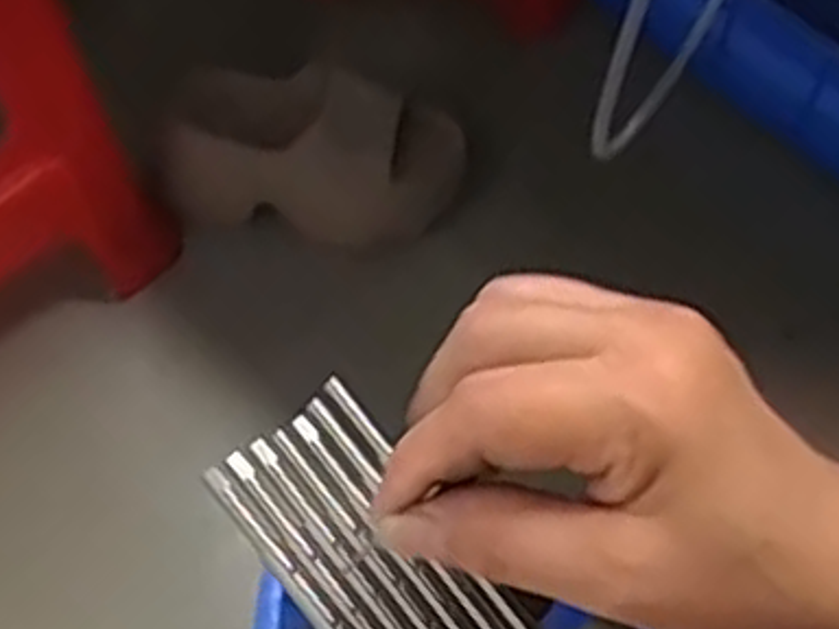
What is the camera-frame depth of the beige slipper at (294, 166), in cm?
99.7
